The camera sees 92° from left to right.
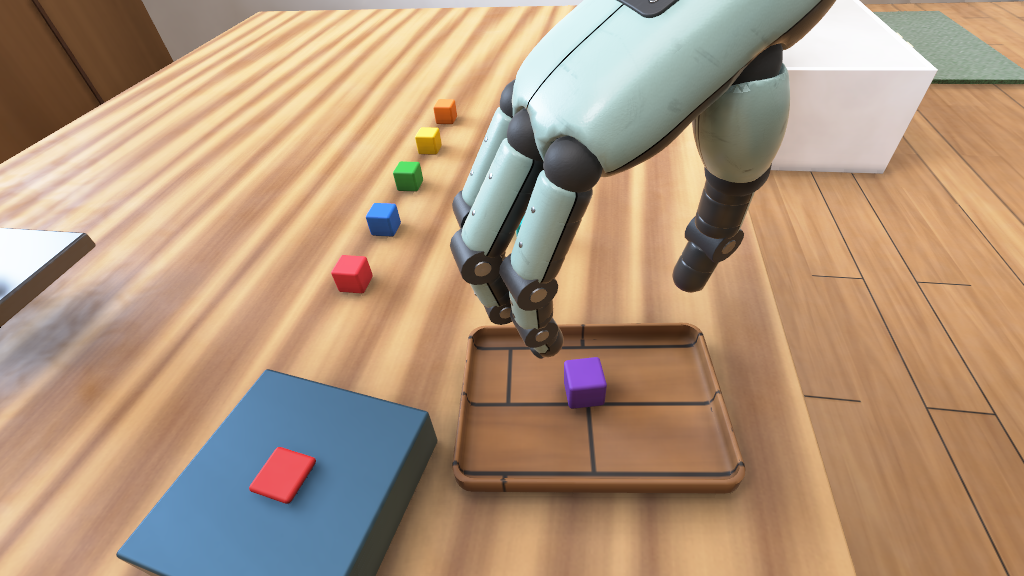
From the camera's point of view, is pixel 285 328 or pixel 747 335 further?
pixel 285 328

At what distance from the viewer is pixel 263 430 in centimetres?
24.4

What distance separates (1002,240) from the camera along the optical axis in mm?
1425

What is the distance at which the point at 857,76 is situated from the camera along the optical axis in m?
1.500

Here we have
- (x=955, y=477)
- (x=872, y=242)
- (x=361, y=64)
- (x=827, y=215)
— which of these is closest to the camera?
(x=361, y=64)

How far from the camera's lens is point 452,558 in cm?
22.5

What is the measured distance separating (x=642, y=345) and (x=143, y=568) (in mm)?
263

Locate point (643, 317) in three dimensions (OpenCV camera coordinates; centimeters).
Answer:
(8.5, 1.9, 32.1)

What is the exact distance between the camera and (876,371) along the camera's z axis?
1138mm

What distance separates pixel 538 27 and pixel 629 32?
0.695m

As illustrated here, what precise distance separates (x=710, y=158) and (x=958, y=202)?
195.4 cm

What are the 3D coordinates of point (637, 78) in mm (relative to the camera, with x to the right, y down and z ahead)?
(33, -55, 130)

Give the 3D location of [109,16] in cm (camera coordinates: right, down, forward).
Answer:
(-164.7, -111.1, 202.1)

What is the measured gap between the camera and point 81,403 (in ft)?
0.982

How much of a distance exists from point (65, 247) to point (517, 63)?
1.701 feet

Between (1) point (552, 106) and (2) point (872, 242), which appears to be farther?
(2) point (872, 242)

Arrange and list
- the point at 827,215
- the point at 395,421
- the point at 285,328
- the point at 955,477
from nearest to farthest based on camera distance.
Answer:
the point at 395,421 < the point at 285,328 < the point at 955,477 < the point at 827,215

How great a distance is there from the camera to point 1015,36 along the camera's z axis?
247.8 centimetres

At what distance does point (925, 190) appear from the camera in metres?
1.617

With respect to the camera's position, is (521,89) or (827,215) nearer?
(521,89)

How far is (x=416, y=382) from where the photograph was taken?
0.969ft

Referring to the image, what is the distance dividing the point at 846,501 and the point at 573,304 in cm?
93.5

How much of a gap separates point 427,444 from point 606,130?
0.184 metres
